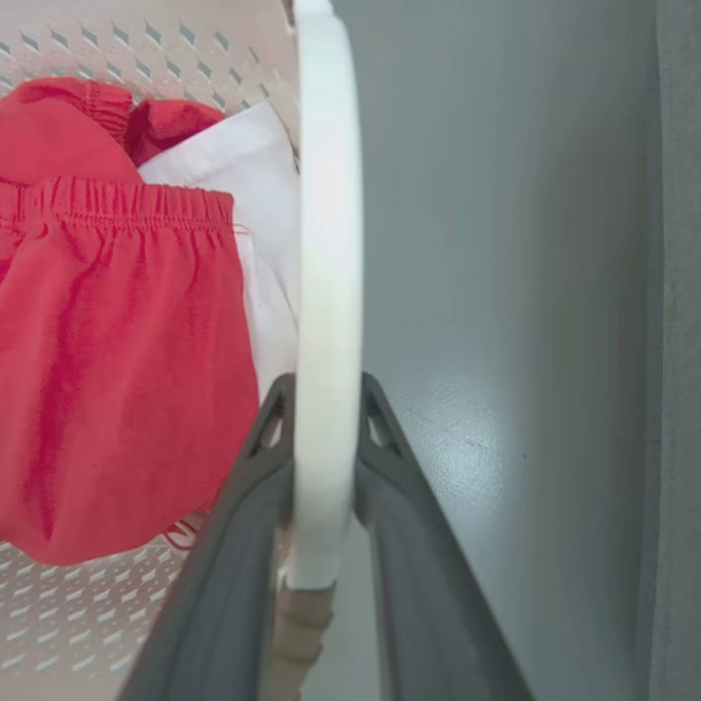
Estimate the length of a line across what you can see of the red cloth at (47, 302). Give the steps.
Actual size ≈ 17.7 cm
Edges: (33, 557), (61, 79)
Size in the image = √((61 - 33)² + (557 - 79)²) = 479 px
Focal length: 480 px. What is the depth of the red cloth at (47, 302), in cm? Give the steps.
Distance from the camera = focal length · actual size / size in the image = 480 · 17.7 / 479 = 17.7 cm
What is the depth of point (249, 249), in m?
0.18
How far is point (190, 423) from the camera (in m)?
0.17
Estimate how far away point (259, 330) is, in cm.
17.7
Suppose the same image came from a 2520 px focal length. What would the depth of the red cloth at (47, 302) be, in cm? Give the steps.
Distance from the camera = focal length · actual size / size in the image = 2520 · 17.7 / 479 = 93.1 cm
